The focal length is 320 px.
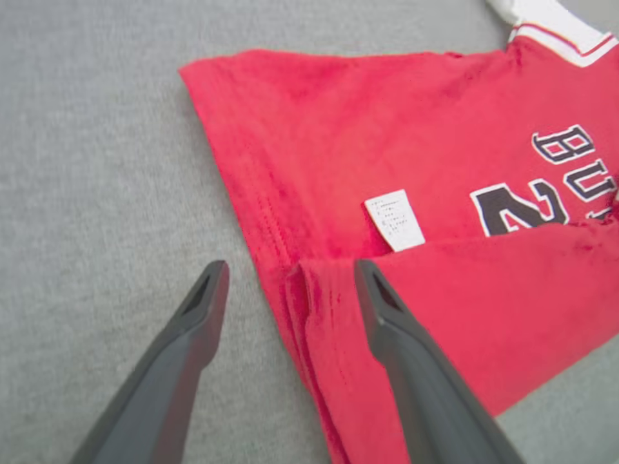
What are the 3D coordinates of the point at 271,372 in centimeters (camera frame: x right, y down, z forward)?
(-1.7, 6.1, 14.0)

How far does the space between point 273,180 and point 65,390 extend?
0.391ft

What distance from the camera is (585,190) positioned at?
22.9 cm

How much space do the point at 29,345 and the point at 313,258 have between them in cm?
11.8

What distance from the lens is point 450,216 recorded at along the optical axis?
18.3 cm

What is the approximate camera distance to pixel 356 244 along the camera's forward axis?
161 mm

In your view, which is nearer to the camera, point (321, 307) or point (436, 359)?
point (436, 359)

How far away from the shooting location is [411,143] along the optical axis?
0.188 m

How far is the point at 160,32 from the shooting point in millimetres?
173

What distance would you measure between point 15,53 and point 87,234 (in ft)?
0.353

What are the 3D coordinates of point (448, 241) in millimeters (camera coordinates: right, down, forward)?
(74, 5, 174)

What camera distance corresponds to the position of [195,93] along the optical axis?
5.89 inches

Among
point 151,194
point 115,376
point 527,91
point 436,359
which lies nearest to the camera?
point 436,359

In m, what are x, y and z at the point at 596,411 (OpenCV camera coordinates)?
(0.179, 0.112, 0.198)

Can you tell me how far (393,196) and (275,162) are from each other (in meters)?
0.067

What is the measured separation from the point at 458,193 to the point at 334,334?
0.113m

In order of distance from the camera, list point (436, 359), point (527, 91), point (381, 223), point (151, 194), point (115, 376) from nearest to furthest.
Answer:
point (436, 359) → point (115, 376) → point (151, 194) → point (381, 223) → point (527, 91)

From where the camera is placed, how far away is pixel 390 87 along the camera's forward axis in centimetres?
19.2

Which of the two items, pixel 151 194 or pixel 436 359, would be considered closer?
pixel 436 359

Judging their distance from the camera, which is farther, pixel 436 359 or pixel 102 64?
pixel 102 64

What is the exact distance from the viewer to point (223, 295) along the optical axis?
0.094m

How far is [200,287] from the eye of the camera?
90 millimetres
